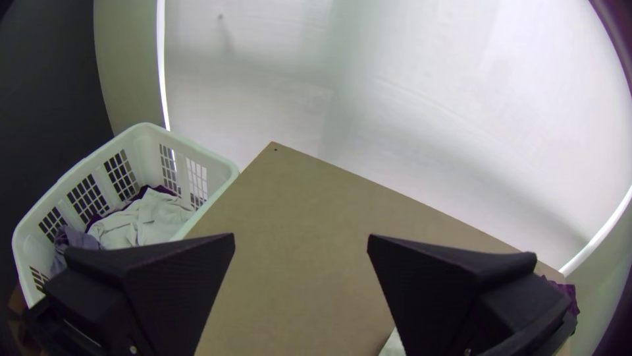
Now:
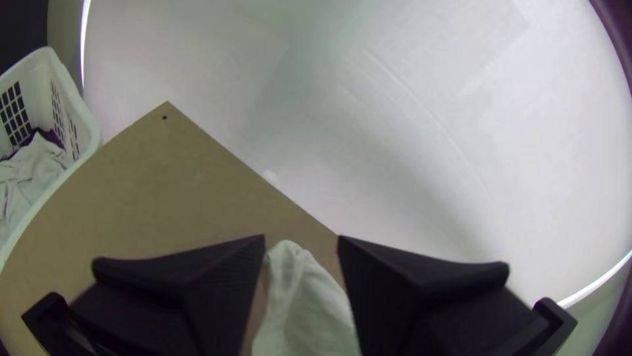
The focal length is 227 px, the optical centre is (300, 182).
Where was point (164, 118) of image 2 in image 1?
[275, 150]
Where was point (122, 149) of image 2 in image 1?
[258, 169]
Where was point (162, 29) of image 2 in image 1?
[253, 99]
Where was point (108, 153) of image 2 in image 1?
[250, 173]
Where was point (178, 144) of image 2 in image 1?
[291, 162]
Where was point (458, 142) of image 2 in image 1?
[444, 110]
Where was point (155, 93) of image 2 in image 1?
[254, 142]
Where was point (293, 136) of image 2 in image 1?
[355, 142]
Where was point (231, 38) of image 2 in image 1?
[303, 96]
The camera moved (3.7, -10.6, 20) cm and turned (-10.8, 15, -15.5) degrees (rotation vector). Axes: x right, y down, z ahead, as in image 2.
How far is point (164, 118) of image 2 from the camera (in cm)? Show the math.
Same point in image 1: (275, 150)
Lens distortion: too large to triangulate
Depth by eye ~ 26.5 cm
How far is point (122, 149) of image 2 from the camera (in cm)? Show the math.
Same point in image 1: (258, 169)
Lens distortion: too large to triangulate
Depth by eye ~ 21.0 cm
